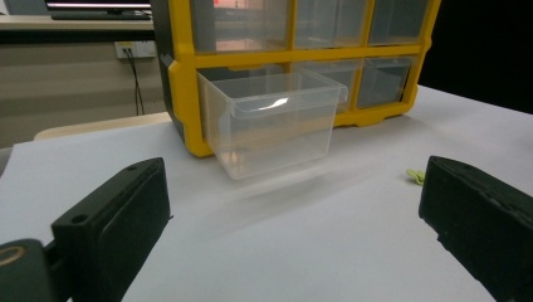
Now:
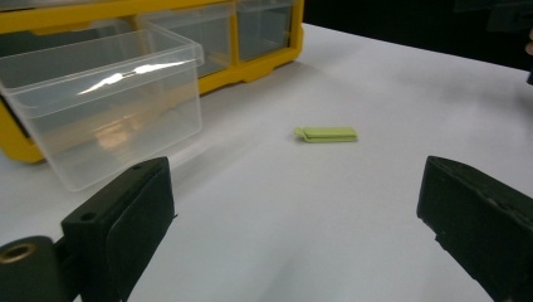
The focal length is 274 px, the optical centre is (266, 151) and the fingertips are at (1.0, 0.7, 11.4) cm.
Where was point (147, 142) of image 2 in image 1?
[277, 158]
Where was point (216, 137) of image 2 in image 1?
[333, 166]
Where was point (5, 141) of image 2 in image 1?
[191, 137]
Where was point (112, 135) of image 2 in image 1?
[253, 148]
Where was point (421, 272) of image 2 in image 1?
out of view
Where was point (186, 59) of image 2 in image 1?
[332, 96]
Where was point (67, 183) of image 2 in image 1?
[231, 172]
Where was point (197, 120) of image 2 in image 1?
[325, 147]
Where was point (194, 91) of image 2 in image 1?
[328, 122]
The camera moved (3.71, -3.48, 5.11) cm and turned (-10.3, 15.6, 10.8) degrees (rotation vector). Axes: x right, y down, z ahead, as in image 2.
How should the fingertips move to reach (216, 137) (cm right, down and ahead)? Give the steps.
Match in image 1: (333, 166)
Lens distortion: small
Without the rotation = (333, 166) rotated by (10.3, -15.6, -10.8) degrees = (255, 111)
Parallax in x = 255 - 216 = 39 px
Pixels from centre = 255 - 266 = -11 px
Depth = (focal length * move right - pixels from centre * move ahead) / parallax = (274 * 3.71 - (-11) * 5.11) / 39 = (1016.54 - (-56.21)) / 39 = 1072.75 / 39 = 27.5 cm
Right of the camera = (x - centre x) * depth / focal length = (216 - 266) * 27.5 / 274 = -5.0 cm
Down from the camera = (y - centre y) * depth / focal length = (137 - 151) * 27.5 / 274 = -1.4 cm
From the fingertips = (right, down, depth) - fingertips = (-5.0, -1.4, 27.5) - (1.0, 0.7, 11.4) = (-6.0, -2.1, 16.1) cm
Between the fingers? no
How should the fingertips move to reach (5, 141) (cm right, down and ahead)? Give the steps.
Match in image 1: (191, 137)
Lens distortion: small
Without the rotation = (191, 137) rotated by (10.3, -15.6, -10.8) degrees = (93, 106)
Parallax in x = 93 - 5 = 88 px
Pixels from centre = 93 - 266 = -173 px
Depth = (focal length * move right - pixels from centre * move ahead) / parallax = (274 * 3.71 - (-173) * 5.11) / 88 = (1016.54 - (-884.03)) / 88 = 1900.57 / 88 = 21.6 cm
Right of the camera: about -20.8 cm
Down from the camera: about -0.8 cm
From the fingertips = (right, down, depth) - fingertips = (-20.8, -0.8, 21.6) - (1.0, 0.7, 11.4) = (-21.8, -1.5, 10.2) cm
Between the fingers? no
